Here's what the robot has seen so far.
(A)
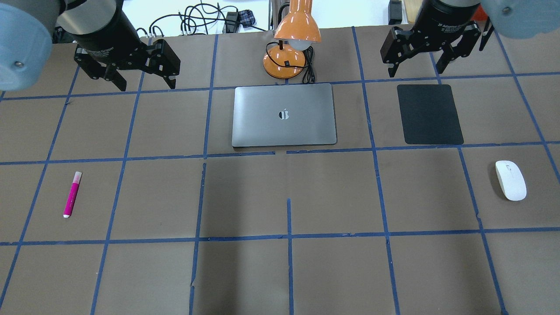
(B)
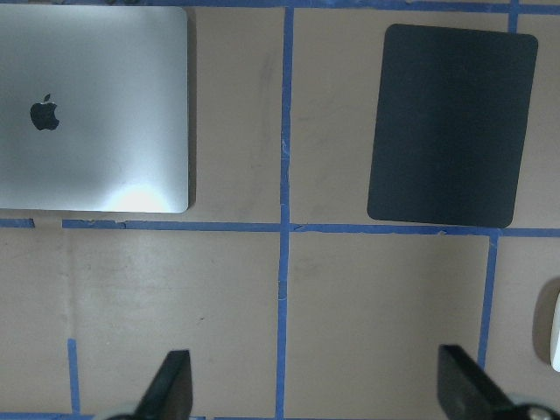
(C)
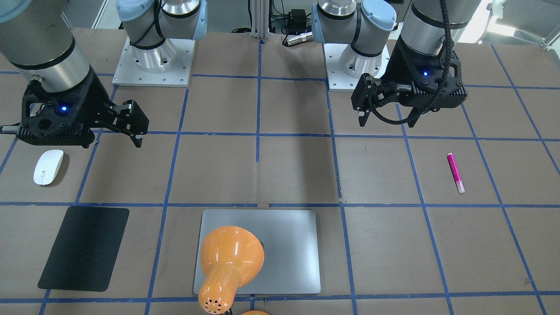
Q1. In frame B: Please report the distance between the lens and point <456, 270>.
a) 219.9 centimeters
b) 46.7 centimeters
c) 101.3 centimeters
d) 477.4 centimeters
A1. b) 46.7 centimeters

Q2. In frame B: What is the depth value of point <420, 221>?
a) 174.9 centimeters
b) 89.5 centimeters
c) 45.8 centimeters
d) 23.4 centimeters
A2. c) 45.8 centimeters

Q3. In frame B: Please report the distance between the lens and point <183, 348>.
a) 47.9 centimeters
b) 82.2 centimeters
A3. a) 47.9 centimeters

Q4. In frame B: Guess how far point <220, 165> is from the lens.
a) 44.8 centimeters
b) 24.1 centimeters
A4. a) 44.8 centimeters

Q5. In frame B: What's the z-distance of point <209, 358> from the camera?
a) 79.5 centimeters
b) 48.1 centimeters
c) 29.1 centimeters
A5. b) 48.1 centimeters

